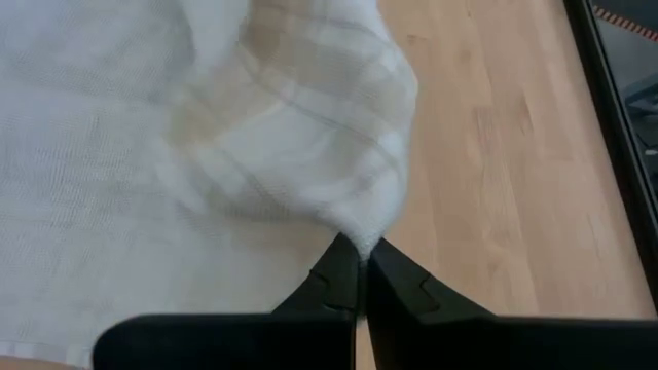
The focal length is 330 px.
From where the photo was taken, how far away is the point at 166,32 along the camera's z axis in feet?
0.731

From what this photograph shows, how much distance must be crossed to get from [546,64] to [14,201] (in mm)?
485

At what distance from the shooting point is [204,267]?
19.8 centimetres

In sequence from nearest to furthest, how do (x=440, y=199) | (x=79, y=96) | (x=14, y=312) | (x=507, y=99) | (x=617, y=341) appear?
1. (x=617, y=341)
2. (x=14, y=312)
3. (x=79, y=96)
4. (x=440, y=199)
5. (x=507, y=99)

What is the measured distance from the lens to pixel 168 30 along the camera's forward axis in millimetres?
224

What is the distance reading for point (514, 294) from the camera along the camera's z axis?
277 millimetres

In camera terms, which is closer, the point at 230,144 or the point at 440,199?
the point at 230,144

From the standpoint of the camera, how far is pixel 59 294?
0.171m

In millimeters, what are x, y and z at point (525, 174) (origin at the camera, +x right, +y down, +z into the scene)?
(187, -13, 318)

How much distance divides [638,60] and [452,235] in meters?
2.793

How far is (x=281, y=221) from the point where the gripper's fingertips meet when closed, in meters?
0.114

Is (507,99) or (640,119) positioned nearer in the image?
(507,99)

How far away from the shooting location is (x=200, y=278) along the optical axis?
0.196 meters

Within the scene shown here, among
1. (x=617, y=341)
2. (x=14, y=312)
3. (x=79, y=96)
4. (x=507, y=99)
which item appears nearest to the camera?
(x=617, y=341)

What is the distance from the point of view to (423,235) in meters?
0.260

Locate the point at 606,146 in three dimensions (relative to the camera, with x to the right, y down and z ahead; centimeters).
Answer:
(31.2, -4.8, 37.5)

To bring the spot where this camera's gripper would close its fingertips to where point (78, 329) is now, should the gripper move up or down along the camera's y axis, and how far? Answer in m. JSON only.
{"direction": "down", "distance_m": 0.054}

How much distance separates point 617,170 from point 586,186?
5.7 centimetres

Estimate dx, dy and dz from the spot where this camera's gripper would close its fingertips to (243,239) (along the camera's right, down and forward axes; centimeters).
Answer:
(-6.6, 1.4, 10.0)

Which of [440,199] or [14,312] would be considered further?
[440,199]

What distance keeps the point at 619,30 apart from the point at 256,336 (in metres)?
3.022

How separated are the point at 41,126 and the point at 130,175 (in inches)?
2.14

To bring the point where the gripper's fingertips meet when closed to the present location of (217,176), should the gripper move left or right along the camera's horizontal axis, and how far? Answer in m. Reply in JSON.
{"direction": "left", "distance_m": 0.079}

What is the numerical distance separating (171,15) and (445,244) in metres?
0.261

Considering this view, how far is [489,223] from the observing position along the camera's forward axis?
287 millimetres

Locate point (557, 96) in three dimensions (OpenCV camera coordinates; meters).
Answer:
(0.253, -0.103, 0.370)

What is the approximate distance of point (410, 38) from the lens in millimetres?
313
